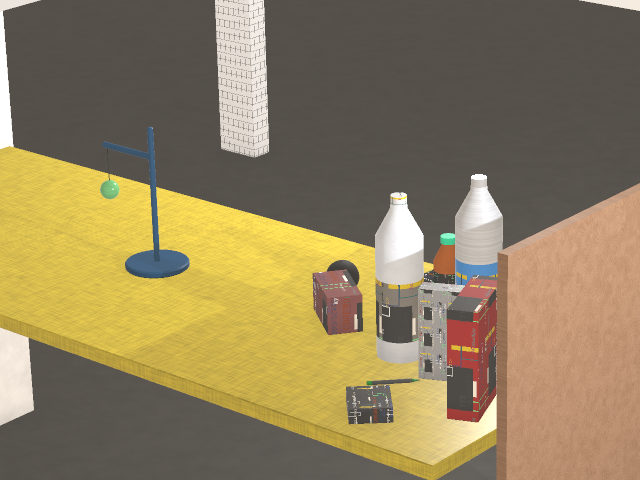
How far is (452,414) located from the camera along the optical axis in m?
3.79

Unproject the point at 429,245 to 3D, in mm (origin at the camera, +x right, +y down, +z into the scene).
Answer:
(325, 16, 6530)

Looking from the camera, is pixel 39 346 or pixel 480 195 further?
pixel 39 346

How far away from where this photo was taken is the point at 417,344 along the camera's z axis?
13.178 feet

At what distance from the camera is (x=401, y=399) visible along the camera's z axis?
12.702ft

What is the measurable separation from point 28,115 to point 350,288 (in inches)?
152.40

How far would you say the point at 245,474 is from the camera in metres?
5.16

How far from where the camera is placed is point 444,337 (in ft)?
12.82

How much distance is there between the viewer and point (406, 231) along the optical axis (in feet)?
12.92

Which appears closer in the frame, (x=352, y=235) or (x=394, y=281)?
(x=394, y=281)

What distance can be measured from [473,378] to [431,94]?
427.5 centimetres

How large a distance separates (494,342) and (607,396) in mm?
236

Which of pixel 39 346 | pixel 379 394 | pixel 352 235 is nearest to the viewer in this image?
pixel 379 394

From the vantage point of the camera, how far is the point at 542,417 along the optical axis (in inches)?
139.98

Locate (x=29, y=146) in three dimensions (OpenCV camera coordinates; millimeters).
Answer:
(-992, -319, 7504)

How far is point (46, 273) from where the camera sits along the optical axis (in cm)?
448.0

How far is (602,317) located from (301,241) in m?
1.11
